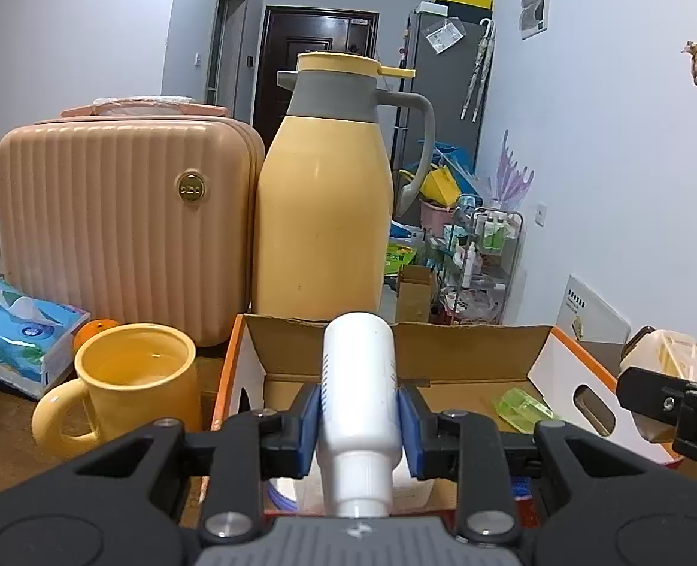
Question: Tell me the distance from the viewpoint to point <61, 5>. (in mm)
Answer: 2067 millimeters or so.

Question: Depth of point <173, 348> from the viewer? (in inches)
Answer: That's 13.7 inches.

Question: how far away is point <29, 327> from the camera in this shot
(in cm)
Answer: The depth is 33.7 centimeters.

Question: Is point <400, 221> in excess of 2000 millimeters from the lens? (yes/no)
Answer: yes

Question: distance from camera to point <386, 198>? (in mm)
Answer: Looks like 437 millimeters.

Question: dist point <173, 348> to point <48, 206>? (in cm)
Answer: Looks like 22.0 centimeters.

